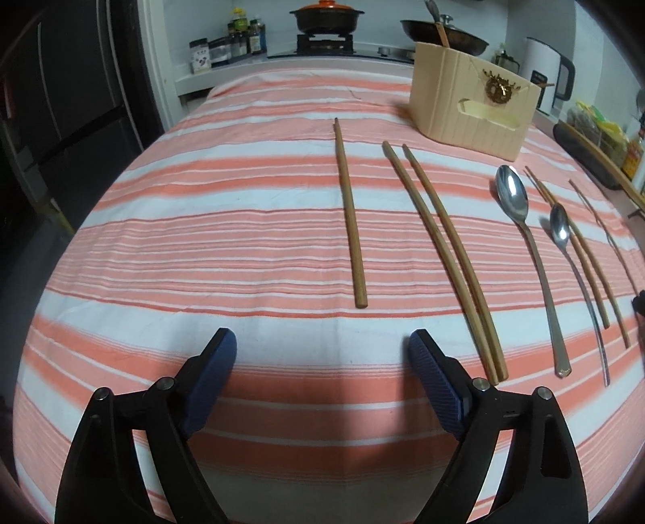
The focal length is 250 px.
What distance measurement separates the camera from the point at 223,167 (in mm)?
214

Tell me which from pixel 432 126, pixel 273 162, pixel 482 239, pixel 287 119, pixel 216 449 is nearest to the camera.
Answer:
pixel 216 449

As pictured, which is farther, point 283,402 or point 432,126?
point 432,126

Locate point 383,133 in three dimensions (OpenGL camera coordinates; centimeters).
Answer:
(7.6, 15.9, -25.9)

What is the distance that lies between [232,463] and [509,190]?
287 mm

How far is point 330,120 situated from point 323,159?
11.2cm

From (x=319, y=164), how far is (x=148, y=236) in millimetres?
159

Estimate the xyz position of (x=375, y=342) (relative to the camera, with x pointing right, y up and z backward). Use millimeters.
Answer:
(27, -37, -117)

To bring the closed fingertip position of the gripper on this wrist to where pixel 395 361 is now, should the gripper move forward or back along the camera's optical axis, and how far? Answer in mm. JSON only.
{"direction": "back", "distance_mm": 20}

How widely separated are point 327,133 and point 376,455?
0.952ft

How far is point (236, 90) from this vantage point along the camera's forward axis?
0.437 metres

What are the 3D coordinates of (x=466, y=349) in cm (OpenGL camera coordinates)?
(7.8, -4.4, -11.1)

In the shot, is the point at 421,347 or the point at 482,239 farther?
the point at 482,239

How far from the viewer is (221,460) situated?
0.263 ft

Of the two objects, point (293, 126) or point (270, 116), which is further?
point (270, 116)

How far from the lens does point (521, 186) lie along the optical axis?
17.7 centimetres

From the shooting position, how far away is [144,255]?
153mm

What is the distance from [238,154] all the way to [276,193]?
86 mm

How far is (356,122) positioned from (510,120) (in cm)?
21.0

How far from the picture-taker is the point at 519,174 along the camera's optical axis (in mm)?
231

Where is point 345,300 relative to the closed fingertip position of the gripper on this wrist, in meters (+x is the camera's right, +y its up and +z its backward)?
(0.014, 0.017, -0.001)

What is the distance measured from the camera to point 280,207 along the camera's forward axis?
177 mm

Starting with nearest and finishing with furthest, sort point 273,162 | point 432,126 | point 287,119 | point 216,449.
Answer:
point 216,449 → point 273,162 → point 432,126 → point 287,119

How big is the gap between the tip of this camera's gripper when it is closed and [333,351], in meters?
0.018

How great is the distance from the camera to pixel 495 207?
0.600 feet

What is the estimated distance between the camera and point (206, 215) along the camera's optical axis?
176 millimetres

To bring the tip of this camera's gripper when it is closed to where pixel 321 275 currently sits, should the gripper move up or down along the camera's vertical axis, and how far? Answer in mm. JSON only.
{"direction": "up", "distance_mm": 30}
